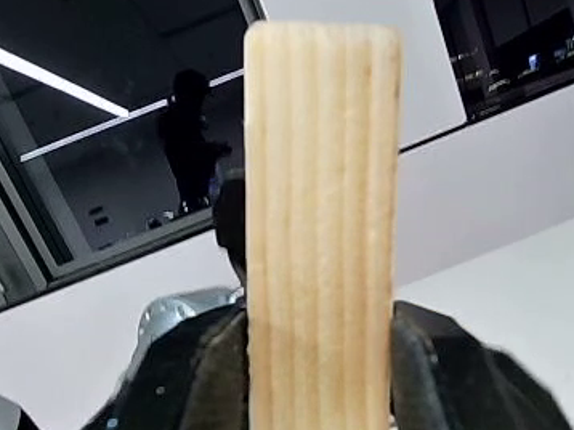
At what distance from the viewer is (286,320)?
0.09 meters

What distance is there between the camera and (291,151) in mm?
97

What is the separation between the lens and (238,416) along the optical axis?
8.7 cm

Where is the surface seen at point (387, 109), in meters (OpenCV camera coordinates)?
(0.020, -0.020, 0.098)

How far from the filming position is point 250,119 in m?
0.10

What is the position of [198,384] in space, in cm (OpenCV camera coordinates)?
(-1.3, 2.5, 7.0)

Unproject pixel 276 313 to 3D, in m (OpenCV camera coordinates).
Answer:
(-0.002, 0.019, 0.093)

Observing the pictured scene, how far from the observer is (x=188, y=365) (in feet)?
0.24

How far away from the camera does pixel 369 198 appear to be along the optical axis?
94 millimetres

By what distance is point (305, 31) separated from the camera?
9.7cm

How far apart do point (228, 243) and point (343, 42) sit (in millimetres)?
83

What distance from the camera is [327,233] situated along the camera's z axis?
0.306ft

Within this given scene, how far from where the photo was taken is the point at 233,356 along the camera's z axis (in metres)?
0.09
